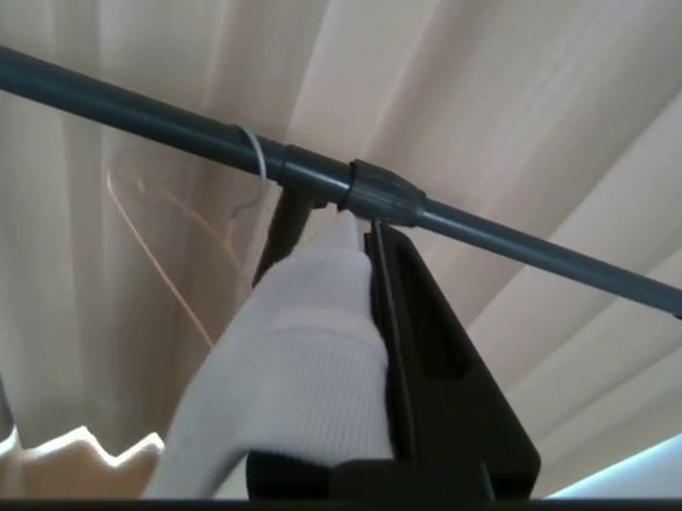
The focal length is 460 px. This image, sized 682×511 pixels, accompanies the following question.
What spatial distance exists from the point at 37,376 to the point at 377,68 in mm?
902

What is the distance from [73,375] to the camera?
3.039 ft

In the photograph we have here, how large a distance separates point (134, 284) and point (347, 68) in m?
0.486

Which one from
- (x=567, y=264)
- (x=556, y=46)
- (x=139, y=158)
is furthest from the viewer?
(x=139, y=158)

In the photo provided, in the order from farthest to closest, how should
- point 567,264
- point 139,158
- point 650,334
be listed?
point 650,334 > point 139,158 > point 567,264

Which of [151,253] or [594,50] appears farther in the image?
[151,253]

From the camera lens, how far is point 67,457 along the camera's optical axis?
1121 mm

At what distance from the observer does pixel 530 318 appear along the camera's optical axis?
29.27 inches

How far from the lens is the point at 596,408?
977 millimetres

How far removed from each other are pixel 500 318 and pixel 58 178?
2.236 feet

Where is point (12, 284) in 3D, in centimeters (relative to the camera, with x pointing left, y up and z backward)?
(53.7, -4.7, -72.2)

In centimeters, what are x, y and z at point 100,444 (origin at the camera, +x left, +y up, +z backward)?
(61.6, -48.6, -114.2)

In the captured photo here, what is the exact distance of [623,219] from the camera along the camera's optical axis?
591 mm

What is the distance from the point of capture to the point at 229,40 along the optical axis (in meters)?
0.456

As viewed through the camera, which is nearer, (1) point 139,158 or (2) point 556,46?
(2) point 556,46

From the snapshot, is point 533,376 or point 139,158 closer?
point 139,158

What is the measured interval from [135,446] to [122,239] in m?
0.765

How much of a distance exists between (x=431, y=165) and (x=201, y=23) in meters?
0.293

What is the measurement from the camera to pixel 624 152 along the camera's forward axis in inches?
20.40

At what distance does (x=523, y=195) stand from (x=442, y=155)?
121mm

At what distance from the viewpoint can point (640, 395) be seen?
3.076 ft

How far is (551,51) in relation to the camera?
439 mm

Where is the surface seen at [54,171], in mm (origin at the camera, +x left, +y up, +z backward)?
(372, 110, -577)
